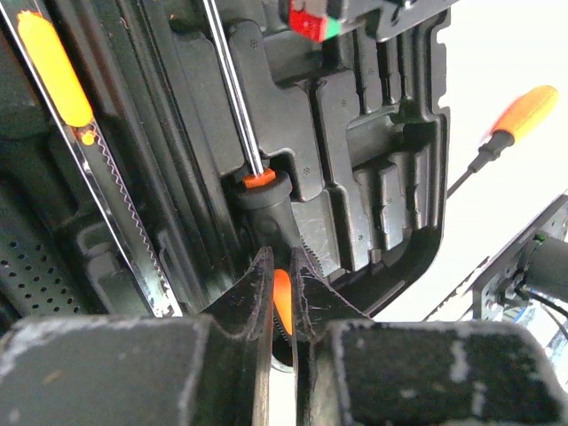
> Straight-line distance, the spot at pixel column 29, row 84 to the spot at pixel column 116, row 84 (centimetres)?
Around 2.2 cm
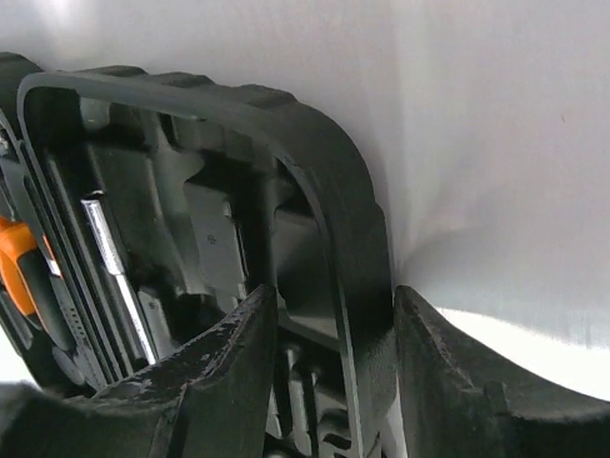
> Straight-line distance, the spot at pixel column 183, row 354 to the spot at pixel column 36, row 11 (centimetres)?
Around 19.4 cm
